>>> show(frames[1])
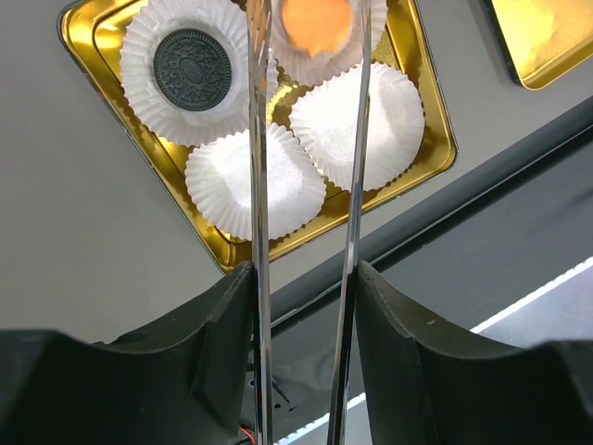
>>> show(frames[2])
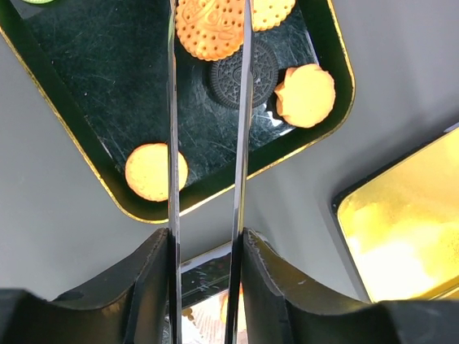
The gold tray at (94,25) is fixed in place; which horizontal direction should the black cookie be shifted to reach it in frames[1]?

Left

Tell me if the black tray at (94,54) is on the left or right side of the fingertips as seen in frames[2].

Left

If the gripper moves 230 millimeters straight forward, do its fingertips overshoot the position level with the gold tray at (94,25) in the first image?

Yes

